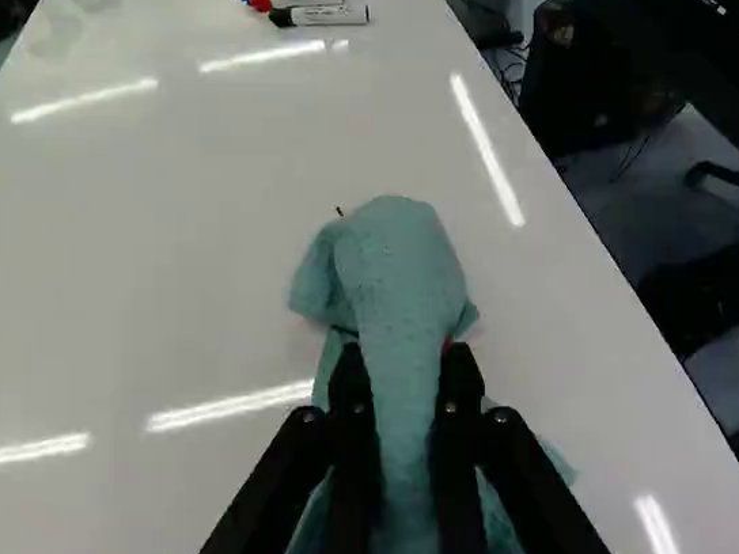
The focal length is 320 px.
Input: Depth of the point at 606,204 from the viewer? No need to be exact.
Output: 111 cm
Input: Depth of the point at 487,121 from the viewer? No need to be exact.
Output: 30 cm
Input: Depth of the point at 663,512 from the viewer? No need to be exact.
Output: 15 cm
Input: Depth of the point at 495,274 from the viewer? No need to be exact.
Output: 23 cm
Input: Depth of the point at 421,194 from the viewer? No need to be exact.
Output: 27 cm
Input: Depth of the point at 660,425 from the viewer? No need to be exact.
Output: 17 cm
